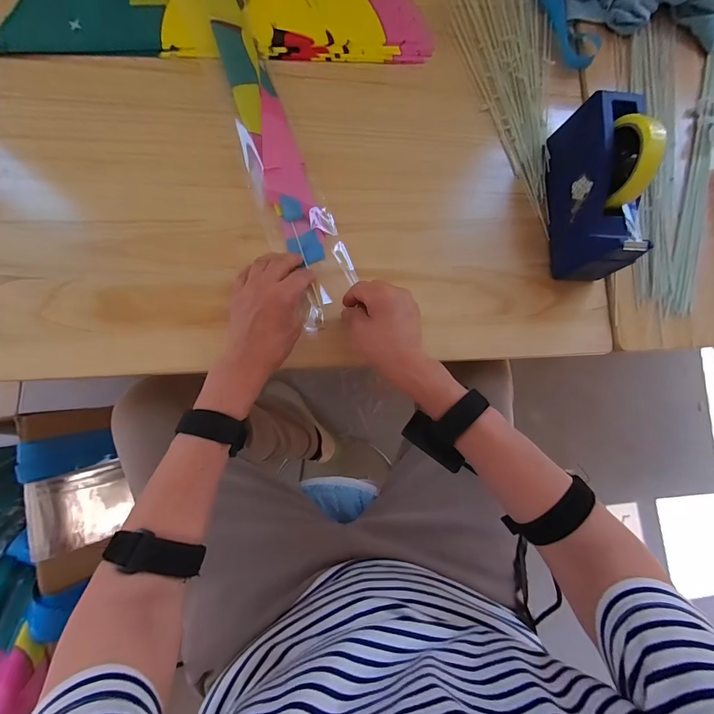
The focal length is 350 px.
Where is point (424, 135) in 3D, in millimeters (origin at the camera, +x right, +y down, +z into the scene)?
(98, -321, 507)

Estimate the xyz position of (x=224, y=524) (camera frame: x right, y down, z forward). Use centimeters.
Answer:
(-14.8, 18.8, 39.2)

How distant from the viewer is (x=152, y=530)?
0.264m

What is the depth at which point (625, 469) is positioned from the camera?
3.248ft

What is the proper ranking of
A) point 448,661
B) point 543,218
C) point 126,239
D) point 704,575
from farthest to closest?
1. point 704,575
2. point 543,218
3. point 126,239
4. point 448,661

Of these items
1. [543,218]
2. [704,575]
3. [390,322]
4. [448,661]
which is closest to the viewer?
[448,661]

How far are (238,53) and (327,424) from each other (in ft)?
2.448

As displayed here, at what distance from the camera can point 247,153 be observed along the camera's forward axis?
427mm

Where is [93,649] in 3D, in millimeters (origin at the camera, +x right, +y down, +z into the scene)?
(-168, 187, 223)

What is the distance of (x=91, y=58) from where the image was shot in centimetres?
42.4

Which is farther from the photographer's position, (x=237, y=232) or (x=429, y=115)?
(x=429, y=115)

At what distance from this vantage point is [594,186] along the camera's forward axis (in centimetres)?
41.8

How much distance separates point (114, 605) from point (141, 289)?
326mm

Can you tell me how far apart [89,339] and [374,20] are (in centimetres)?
55.5

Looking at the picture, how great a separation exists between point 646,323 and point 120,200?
70.2 centimetres

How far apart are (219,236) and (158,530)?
33.7 cm

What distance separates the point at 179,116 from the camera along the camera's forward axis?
43.3cm

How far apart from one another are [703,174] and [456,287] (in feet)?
1.389

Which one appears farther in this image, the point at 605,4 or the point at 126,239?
the point at 605,4

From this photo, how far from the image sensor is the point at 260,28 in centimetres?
45.3

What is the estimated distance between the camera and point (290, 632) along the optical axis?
324mm

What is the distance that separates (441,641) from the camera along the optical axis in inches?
10.85

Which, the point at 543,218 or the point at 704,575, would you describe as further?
the point at 704,575
